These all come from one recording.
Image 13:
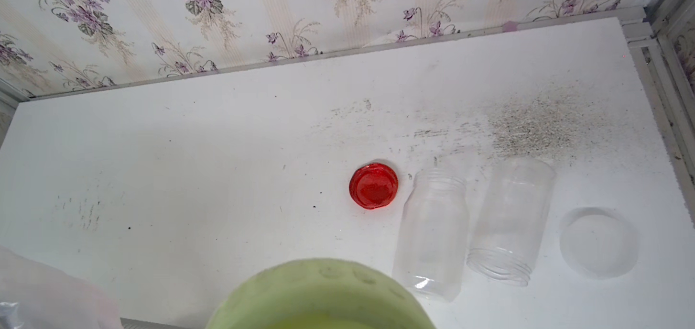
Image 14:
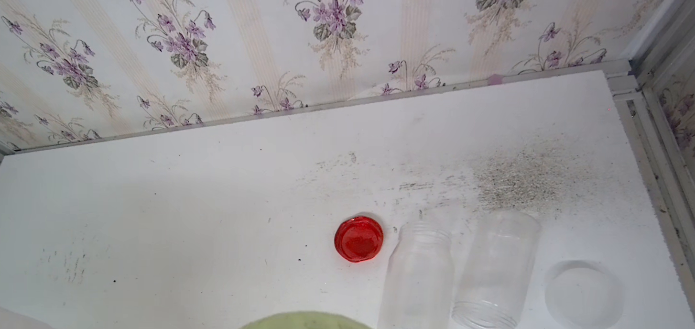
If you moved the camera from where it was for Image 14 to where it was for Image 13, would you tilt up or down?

down

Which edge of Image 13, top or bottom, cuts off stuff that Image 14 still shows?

top

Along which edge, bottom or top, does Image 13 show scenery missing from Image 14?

bottom

